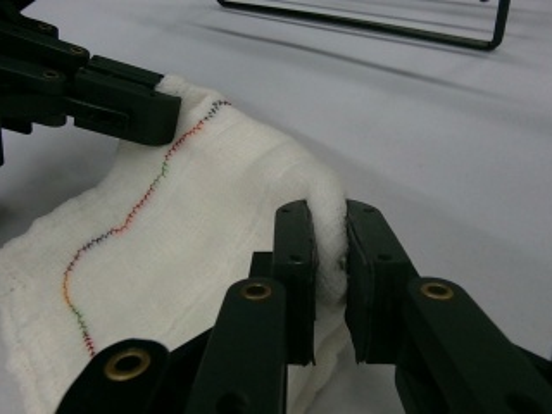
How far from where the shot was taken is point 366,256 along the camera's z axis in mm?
77

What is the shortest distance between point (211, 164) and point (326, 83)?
0.265ft

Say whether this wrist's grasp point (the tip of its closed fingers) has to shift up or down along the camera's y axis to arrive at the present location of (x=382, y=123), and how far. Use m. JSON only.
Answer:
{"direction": "up", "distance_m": 0.045}

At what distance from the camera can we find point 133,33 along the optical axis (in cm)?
30.2

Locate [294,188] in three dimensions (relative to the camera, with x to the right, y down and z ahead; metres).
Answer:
(0.006, -0.006, 0.116)

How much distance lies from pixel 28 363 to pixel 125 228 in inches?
2.40

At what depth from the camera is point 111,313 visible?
0.450 ft

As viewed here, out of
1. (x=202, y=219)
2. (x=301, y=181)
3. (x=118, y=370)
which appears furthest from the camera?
(x=202, y=219)

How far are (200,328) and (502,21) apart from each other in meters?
0.17

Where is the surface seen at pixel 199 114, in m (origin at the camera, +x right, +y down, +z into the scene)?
(-0.034, -0.041, 0.169)

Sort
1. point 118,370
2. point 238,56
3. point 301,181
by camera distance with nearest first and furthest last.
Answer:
1. point 118,370
2. point 301,181
3. point 238,56

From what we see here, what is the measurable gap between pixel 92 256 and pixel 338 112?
13.0cm

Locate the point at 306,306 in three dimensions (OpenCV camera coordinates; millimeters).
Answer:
(6, 20, 75)

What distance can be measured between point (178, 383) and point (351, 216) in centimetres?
5.6

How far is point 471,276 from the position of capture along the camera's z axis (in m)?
0.12

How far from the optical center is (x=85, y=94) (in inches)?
5.98

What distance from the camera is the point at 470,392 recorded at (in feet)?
0.15

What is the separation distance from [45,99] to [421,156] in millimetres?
149

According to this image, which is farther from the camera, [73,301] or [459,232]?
[73,301]

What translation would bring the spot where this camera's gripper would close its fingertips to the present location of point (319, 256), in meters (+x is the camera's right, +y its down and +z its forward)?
(-0.003, 0.006, -0.019)

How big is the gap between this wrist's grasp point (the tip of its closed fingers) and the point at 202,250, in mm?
48

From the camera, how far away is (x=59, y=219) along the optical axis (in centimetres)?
17.5

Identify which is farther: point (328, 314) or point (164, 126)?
point (164, 126)

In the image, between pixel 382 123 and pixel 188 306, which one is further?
pixel 382 123

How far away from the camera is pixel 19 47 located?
0.16m

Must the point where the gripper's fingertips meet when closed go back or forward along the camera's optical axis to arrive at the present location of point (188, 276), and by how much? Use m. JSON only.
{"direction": "forward", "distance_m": 0.019}

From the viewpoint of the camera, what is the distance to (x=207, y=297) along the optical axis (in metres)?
0.12
